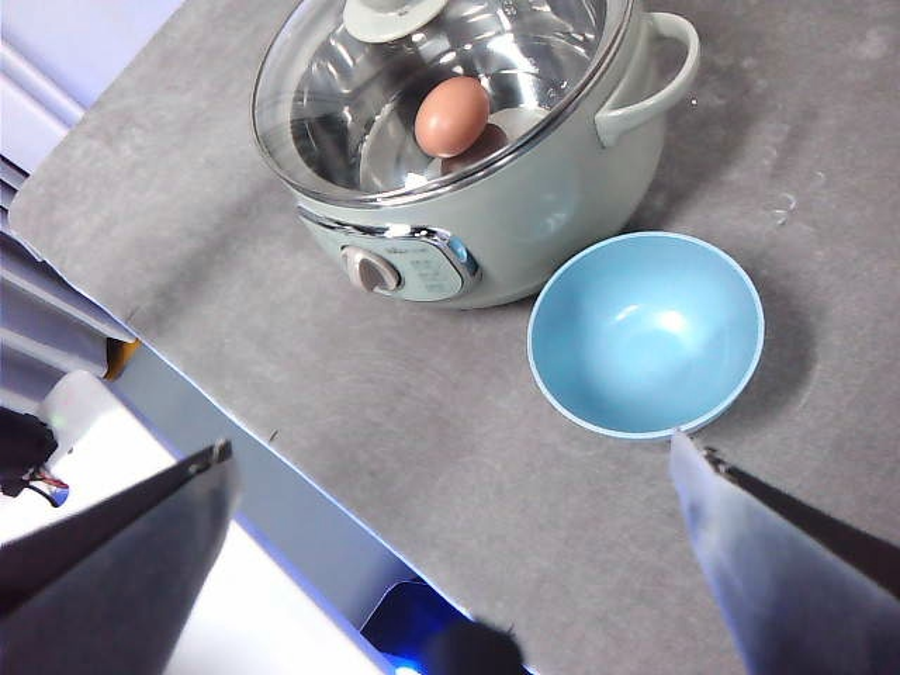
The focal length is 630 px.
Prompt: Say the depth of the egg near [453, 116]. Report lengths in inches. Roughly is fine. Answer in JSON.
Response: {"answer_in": 17}

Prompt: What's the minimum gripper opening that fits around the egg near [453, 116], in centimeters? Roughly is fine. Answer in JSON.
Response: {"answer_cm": 6}

